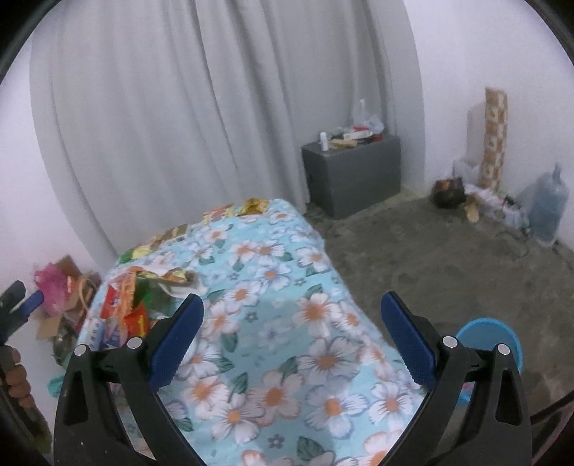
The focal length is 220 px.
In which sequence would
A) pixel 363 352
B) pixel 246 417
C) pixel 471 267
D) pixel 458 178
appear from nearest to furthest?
pixel 246 417 → pixel 363 352 → pixel 471 267 → pixel 458 178

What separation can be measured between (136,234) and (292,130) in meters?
1.082

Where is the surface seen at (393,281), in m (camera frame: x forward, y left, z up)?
(0.812, -0.409, -0.183)

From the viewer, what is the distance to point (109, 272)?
1.522ft

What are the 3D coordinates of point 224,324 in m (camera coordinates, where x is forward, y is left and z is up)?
(0.274, 0.093, -0.120)

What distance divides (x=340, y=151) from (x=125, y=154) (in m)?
1.150

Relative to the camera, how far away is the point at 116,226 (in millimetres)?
998

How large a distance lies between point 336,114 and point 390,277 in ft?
3.423

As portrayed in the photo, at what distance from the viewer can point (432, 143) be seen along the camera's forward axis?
1082 mm

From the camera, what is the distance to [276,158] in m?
1.169

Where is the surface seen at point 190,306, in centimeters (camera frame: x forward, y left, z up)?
(8.9, 4.6, -3.2)

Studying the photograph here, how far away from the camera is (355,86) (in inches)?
45.01

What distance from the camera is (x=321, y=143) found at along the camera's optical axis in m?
1.103

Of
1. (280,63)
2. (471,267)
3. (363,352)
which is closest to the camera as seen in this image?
(363,352)

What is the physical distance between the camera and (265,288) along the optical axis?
31.6cm

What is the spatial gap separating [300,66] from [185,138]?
0.759 metres

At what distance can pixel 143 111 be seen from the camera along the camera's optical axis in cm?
77.3

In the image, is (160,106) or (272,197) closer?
(160,106)

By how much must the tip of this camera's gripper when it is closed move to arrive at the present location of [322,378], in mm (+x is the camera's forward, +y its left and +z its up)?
(62, -30, -109)

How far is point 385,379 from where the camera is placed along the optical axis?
0.181m

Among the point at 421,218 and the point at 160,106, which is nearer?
the point at 160,106

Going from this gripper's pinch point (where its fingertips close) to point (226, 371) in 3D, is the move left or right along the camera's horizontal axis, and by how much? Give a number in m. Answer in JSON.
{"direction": "left", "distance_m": 0.078}

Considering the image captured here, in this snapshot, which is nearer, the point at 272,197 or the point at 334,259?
the point at 334,259

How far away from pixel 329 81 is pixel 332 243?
98.9cm

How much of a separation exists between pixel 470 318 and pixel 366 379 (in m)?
0.715

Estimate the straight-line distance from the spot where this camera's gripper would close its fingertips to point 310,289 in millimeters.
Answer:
171

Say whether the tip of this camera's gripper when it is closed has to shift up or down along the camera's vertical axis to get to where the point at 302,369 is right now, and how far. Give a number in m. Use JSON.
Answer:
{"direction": "down", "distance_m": 0.105}
